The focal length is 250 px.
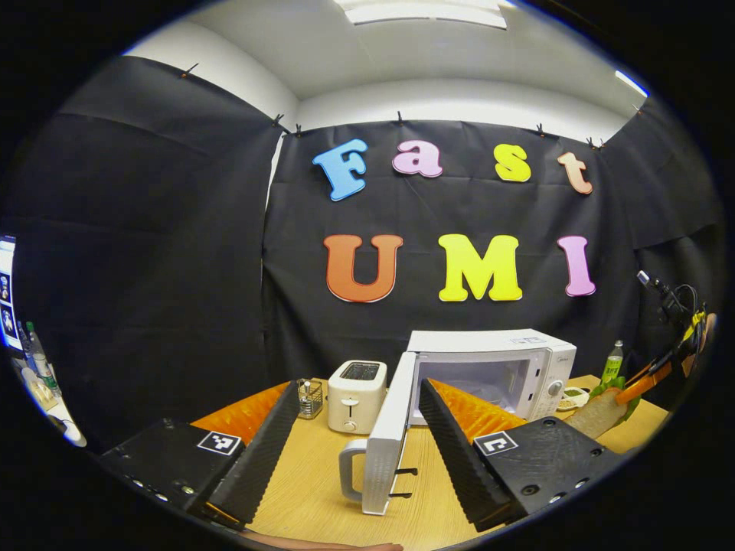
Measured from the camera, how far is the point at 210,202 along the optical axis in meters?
0.764

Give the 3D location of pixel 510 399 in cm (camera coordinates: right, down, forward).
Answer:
(36.9, 36.0, 47.6)

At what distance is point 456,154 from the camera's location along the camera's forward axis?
0.961m

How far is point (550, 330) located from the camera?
75.9cm

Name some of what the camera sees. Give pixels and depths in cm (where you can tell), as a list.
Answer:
- white toaster (356,396): 45.5 cm
- white microwave oven (491,366)
- pale wooden desk (308,489)

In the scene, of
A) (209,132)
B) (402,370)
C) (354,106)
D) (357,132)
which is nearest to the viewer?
(402,370)

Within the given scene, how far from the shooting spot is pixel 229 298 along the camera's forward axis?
84.3 cm

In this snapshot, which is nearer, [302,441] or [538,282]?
[302,441]

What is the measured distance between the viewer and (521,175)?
884mm

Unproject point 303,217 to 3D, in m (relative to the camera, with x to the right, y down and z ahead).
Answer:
(-0.283, -0.291, 1.031)

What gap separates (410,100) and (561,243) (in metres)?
1.221

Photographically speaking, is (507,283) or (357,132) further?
(357,132)

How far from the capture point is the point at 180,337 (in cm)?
64.2

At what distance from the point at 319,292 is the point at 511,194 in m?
0.958

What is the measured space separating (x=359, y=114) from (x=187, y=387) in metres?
1.857

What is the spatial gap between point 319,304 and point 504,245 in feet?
2.631

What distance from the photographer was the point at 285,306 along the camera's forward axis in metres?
0.979

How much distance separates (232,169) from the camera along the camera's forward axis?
83.4 cm
